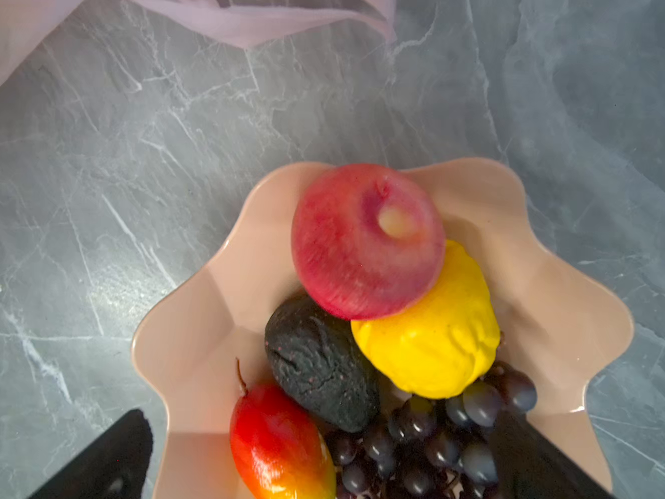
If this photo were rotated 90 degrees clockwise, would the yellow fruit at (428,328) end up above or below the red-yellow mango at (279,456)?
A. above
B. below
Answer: B
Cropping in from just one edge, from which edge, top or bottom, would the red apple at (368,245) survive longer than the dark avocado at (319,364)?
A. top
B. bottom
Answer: B
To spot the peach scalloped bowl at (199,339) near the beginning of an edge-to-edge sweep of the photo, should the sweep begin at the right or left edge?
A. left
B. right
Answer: A
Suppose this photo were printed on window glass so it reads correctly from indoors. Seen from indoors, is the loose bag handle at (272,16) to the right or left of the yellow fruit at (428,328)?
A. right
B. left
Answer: B
